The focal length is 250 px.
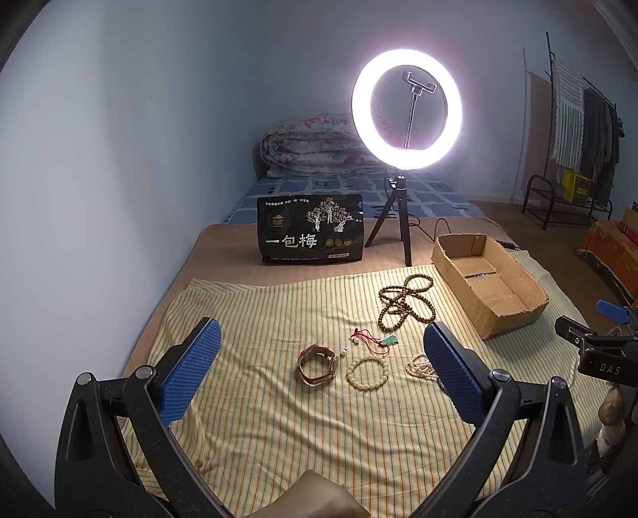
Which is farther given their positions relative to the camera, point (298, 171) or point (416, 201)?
point (298, 171)

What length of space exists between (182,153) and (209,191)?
0.653ft

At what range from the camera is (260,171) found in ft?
4.283

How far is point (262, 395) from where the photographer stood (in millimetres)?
292

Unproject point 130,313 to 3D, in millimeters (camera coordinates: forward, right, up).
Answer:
(352, -359, -118)

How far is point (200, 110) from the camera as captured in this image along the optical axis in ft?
1.971

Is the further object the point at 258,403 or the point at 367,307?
the point at 367,307

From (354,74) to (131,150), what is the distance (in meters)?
1.425

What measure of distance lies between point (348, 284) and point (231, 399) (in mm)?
311

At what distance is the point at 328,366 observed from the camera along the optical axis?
0.314m

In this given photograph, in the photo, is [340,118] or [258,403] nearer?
[258,403]

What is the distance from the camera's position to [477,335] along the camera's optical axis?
1.134 ft

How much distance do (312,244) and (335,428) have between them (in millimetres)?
376

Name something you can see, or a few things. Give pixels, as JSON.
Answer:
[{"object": "pale bead bracelet", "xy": [368, 373]}]

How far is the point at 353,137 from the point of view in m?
1.146

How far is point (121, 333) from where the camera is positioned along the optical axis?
0.316 metres

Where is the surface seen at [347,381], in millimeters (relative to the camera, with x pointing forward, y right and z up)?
(312, 39, -184)

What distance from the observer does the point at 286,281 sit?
0.509m
